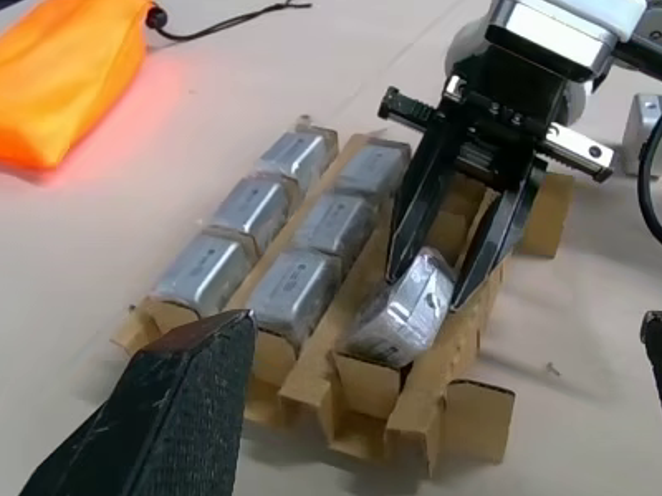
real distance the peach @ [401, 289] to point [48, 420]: Peach not found.
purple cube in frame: No.
